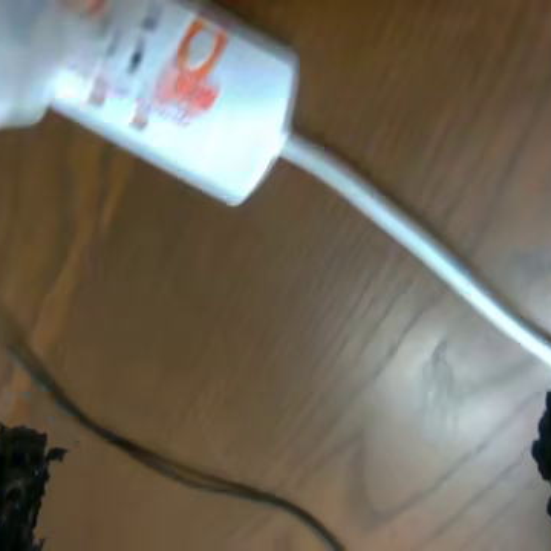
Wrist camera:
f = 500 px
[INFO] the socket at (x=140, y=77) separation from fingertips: 7 inches
